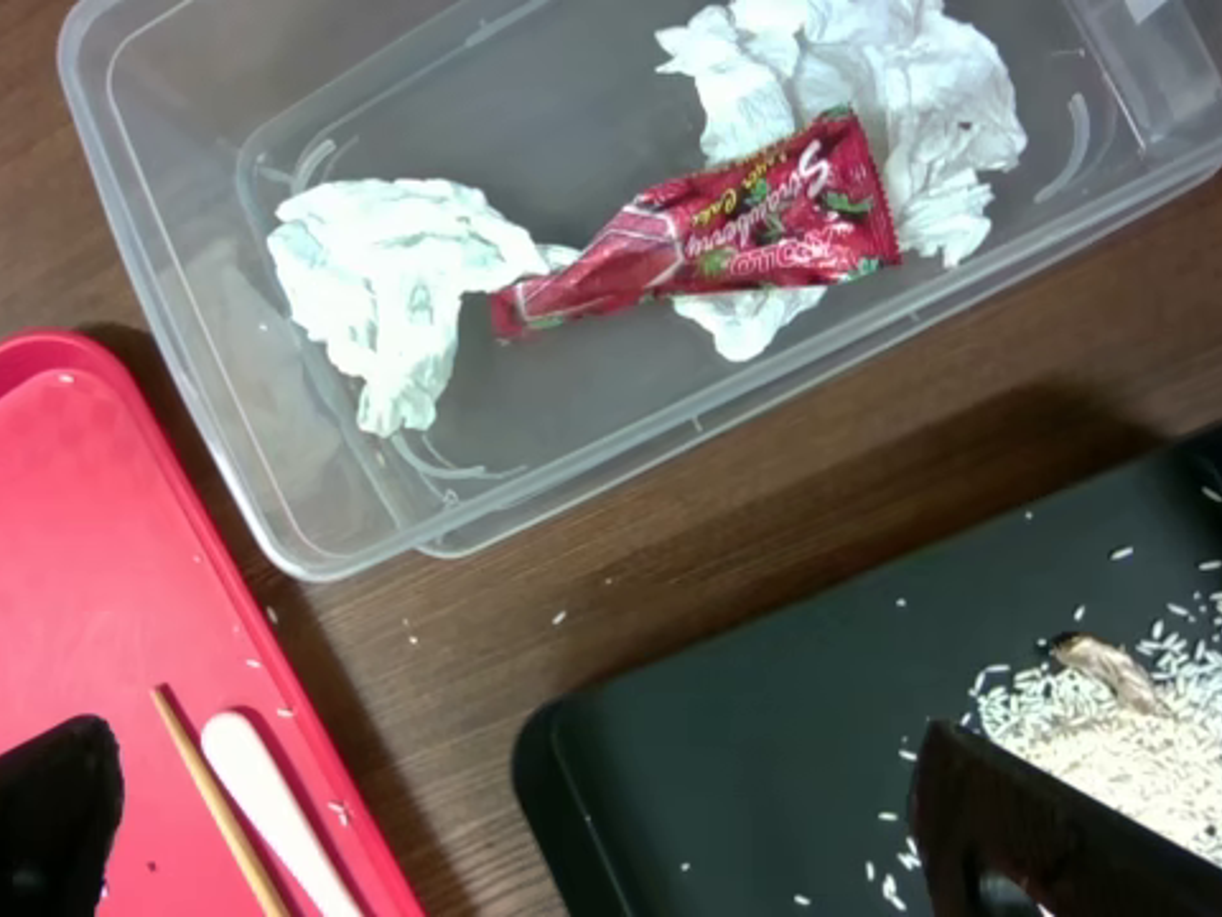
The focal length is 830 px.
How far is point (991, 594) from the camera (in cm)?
28.6
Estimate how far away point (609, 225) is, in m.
0.28
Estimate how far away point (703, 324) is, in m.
0.29
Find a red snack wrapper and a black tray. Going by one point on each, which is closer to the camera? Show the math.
Red snack wrapper: at (772, 220), depth ≈ 27.0 cm
Black tray: at (711, 775), depth ≈ 29.9 cm
Comparison: 27.0 < 29.9
Closer: red snack wrapper
